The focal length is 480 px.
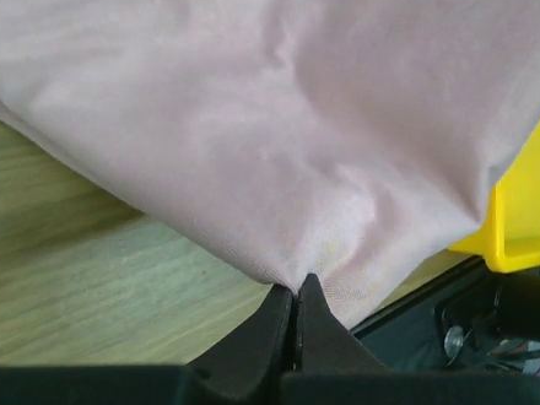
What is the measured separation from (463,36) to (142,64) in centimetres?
14.9

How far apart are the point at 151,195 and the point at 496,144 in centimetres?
13.2

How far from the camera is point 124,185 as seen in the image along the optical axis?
0.19 m

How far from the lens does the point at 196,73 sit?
244 millimetres

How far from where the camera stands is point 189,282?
10.81 inches

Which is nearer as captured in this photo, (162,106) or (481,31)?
(481,31)

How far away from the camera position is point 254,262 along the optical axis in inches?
5.87

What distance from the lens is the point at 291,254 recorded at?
0.476 ft

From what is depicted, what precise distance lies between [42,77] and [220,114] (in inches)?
3.01

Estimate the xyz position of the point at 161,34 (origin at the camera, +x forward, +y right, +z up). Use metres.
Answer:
(0.252, -0.054, 0.084)

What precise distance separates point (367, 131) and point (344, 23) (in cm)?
6.2

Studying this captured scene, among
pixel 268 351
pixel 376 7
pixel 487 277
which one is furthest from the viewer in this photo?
pixel 487 277

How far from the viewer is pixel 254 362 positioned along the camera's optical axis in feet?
0.26

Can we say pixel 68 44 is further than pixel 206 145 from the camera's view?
Yes

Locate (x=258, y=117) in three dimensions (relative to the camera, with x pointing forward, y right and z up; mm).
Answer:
(228, -5, 39)

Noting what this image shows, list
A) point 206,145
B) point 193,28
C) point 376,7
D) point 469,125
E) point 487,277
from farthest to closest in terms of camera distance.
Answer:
point 487,277 → point 193,28 → point 376,7 → point 206,145 → point 469,125

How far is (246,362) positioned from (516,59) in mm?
165

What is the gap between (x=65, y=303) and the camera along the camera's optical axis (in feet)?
0.79

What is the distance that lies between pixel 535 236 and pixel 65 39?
47.6 centimetres

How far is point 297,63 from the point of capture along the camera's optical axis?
24.9 cm

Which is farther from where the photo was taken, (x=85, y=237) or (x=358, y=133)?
(x=85, y=237)

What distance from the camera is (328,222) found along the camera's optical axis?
0.15m

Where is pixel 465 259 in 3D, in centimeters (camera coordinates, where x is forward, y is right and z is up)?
(42.9, 18.2, -5.3)
